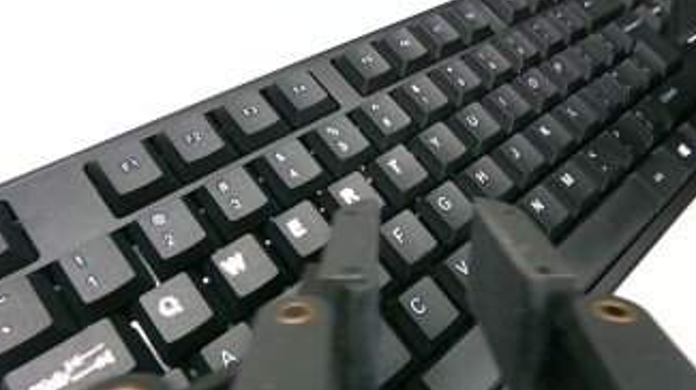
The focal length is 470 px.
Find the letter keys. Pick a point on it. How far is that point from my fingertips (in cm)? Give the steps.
Where the fingertips would meet: pixel (427, 236), depth ≈ 11.4 cm
Letter keys: pixel (405, 178), depth ≈ 14.6 cm
Ahead = object depth − fingertip depth = 14.6 − 11.4 = 3.2 cm
Right of the fingertips ≈ -0.4 cm
Down from the fingertips ≈ -1.6 cm
Distance = √(ahead² + right² + down²) = √(3.2² + (-0.4)² + (-1.6)²) = 3.6 cm
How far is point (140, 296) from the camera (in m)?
0.115
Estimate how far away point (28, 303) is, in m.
0.104
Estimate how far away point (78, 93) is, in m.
0.158
